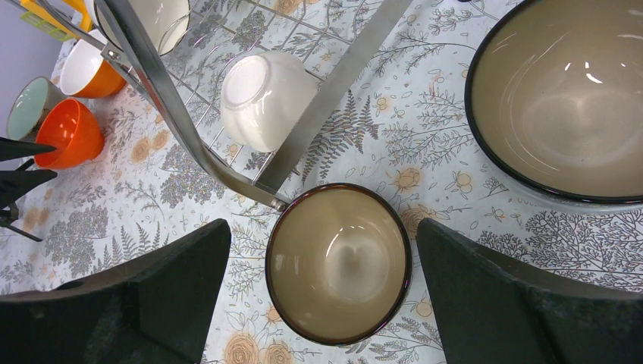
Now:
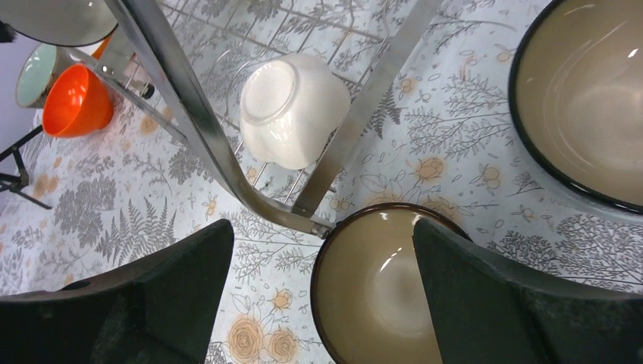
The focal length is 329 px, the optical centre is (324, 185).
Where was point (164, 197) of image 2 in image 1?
[156, 222]
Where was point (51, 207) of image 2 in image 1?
[42, 239]
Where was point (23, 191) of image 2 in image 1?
[13, 225]
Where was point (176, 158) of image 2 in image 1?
[167, 184]
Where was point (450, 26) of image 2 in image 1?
[418, 49]
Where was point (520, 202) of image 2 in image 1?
[491, 203]
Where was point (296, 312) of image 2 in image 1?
hidden
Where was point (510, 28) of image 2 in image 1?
[471, 48]
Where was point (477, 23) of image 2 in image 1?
[442, 45]
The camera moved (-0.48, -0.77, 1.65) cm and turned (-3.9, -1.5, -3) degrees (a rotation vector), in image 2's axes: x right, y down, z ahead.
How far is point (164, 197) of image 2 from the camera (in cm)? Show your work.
Match in image 1: (156, 222)
Lens distortion: small
With the camera's turn undone = (156, 222) rotated by (3.9, 1.5, 3) degrees = (166, 191)
Shift in y = 191 − 197 = -6 px, too small to triangulate
Depth by eye ≈ 40.4 cm
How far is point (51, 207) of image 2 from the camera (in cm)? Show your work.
Match in image 1: (42, 239)
Lens distortion: small
With the camera's turn undone = (42, 239) rotated by (3.9, 1.5, 3) degrees = (57, 201)
Shift in x = 57 − 51 = 6 px, too small to triangulate
Depth by eye ≈ 52.5 cm
